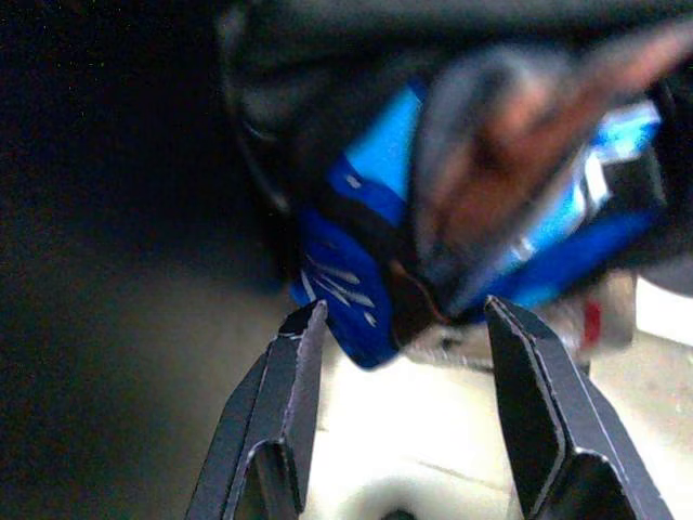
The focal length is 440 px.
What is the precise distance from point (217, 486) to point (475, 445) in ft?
2.25

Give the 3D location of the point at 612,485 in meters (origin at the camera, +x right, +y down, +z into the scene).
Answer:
(0.037, 0.032, 0.062)

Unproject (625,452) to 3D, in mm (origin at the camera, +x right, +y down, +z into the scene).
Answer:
(40, 28, 65)

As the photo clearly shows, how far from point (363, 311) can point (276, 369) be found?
0.615 ft

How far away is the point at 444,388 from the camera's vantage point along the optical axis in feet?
2.28

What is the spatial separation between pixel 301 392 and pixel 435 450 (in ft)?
2.15

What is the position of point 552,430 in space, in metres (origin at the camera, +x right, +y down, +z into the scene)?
(0.032, 0.028, 0.071)

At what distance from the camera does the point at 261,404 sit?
75mm

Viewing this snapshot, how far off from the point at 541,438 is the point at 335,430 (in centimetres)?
64.1

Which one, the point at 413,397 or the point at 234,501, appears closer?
the point at 234,501

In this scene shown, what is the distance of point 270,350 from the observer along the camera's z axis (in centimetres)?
9.0

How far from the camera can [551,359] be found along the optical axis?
3.18 inches

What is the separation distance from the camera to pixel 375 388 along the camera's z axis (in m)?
0.69

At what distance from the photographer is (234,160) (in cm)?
23.5

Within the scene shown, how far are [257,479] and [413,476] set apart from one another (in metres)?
0.66

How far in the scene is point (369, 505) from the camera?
63.1 centimetres

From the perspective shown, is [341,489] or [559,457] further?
[341,489]

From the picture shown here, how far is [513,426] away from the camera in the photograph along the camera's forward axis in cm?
8.6

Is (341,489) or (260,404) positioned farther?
(341,489)

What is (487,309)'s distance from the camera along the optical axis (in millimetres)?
104
